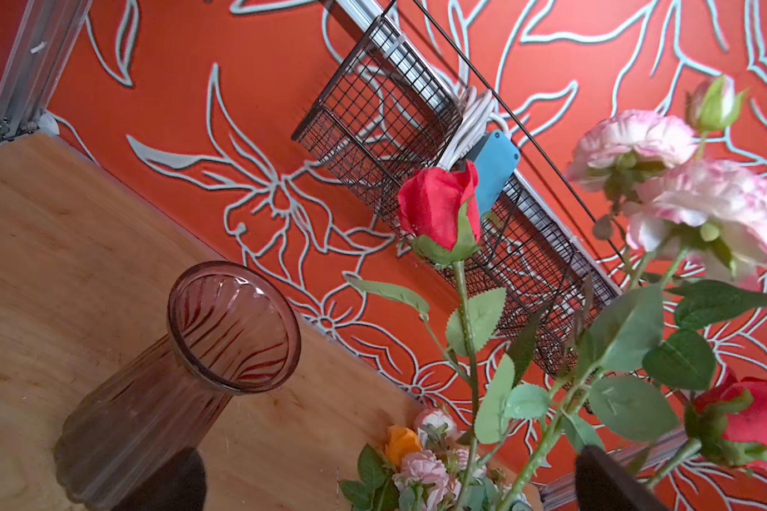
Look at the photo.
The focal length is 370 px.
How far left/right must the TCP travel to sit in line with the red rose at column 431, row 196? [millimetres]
right: 30 millimetres
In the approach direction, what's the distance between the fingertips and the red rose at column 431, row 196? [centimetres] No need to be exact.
about 16 centimetres
